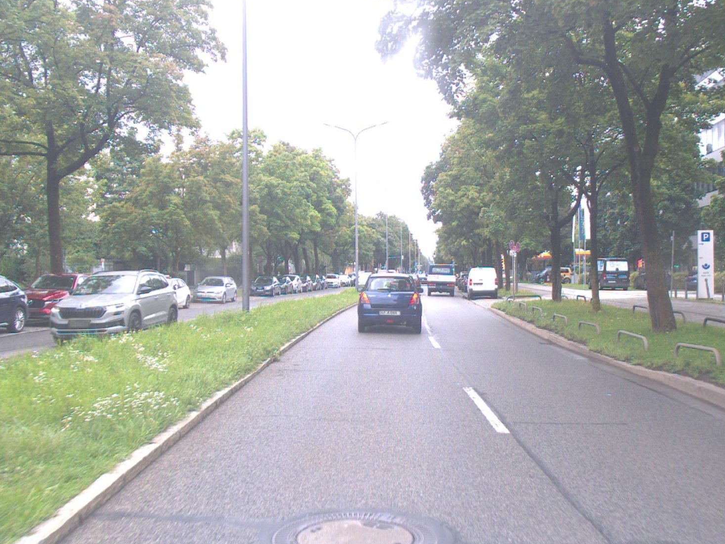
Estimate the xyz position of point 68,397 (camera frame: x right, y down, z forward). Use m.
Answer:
(-2.61, 1.06, 7.20)

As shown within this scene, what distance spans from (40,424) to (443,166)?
192 ft

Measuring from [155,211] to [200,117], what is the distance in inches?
458

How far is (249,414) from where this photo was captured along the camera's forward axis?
835cm

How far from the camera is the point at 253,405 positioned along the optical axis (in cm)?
912

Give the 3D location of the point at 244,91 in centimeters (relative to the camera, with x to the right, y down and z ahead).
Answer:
(-285, -415, 1940)

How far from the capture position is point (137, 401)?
23.8ft

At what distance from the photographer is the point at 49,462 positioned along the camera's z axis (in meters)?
5.97

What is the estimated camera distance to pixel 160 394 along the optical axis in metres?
7.60

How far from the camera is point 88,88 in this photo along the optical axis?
115 ft

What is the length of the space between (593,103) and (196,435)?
52.6 feet

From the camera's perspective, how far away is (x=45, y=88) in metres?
30.4

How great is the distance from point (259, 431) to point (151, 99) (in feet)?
83.8

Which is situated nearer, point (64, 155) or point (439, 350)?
point (439, 350)

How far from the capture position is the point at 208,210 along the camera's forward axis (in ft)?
150

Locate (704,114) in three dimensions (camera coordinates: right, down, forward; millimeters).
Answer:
(10146, -4463, 23424)

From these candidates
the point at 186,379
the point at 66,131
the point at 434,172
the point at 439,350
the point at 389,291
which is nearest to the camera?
the point at 186,379

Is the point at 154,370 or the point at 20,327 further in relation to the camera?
the point at 20,327

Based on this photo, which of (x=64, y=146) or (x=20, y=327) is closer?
(x=20, y=327)

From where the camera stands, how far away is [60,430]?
680cm

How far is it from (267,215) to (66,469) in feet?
169

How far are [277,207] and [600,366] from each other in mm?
50742

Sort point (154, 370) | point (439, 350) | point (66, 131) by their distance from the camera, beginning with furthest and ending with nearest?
point (66, 131)
point (439, 350)
point (154, 370)
